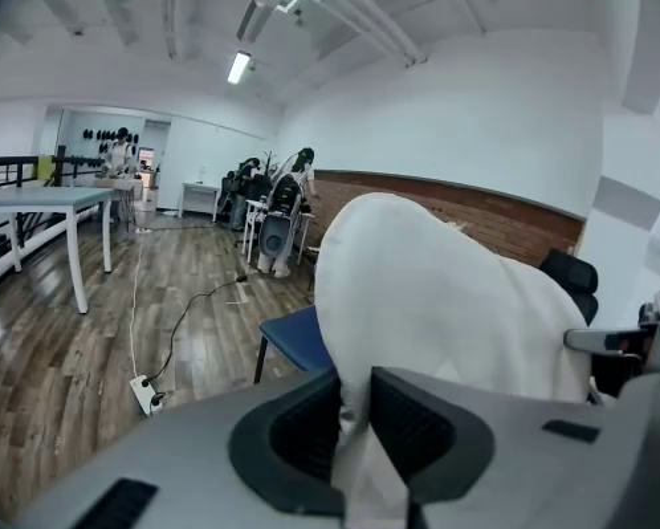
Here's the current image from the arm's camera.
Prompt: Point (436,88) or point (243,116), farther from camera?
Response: Point (243,116).

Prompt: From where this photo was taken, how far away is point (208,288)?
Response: 5.8ft.

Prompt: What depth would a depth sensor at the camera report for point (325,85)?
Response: 9.4ft.

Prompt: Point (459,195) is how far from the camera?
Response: 4.6ft.

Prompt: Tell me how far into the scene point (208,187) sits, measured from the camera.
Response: 12.9ft.

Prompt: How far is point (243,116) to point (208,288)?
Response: 14.4ft.

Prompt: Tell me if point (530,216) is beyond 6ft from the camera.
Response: Nope.

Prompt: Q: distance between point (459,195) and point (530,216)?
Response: 1.9ft.

